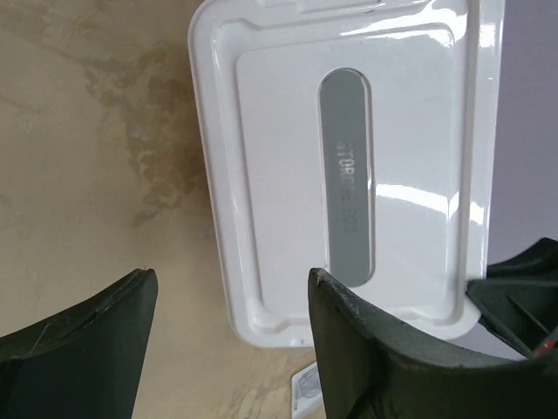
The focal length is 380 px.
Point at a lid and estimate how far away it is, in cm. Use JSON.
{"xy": [346, 86], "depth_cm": 26.4}
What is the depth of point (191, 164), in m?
0.440
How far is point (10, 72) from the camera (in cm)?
30.8
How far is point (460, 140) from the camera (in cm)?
27.0
